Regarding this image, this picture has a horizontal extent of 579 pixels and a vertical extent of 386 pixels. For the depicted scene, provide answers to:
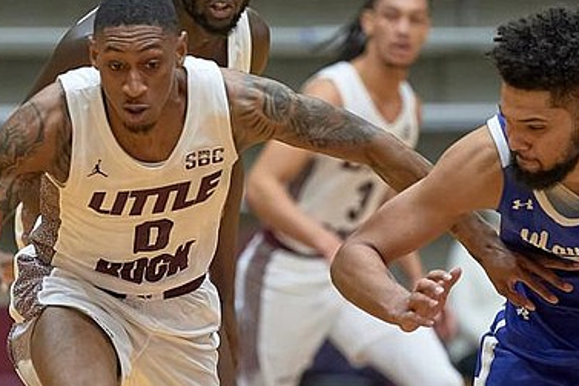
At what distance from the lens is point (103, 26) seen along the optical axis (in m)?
8.96

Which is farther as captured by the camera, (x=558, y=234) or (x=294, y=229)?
(x=294, y=229)

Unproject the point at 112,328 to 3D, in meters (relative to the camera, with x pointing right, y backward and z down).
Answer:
(-0.43, -9.33, 0.33)

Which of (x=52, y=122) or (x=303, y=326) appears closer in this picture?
(x=52, y=122)

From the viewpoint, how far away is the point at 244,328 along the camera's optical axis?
15.4m

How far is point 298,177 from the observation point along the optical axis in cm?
1549

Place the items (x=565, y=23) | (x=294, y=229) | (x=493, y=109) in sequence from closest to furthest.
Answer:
(x=565, y=23) < (x=294, y=229) < (x=493, y=109)

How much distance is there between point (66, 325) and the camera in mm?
9199

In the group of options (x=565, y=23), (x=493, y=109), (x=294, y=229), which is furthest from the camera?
(x=493, y=109)

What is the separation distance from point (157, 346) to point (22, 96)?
1684cm

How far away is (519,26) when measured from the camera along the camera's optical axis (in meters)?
8.61

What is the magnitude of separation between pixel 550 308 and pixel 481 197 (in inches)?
22.6

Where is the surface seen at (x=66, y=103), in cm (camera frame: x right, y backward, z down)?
(-53, -911, -21)

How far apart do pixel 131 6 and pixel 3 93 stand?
17269 millimetres

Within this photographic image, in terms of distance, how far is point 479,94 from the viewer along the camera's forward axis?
26.9m

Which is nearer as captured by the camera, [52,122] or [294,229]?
[52,122]

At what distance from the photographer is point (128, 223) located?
30.4ft

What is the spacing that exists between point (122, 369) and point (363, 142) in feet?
2.75

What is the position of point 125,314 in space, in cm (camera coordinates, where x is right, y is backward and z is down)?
(-41, -941, 30)

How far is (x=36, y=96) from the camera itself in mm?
9270

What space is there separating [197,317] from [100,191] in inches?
23.6

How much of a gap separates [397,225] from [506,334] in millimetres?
650

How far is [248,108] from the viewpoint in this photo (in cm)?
943
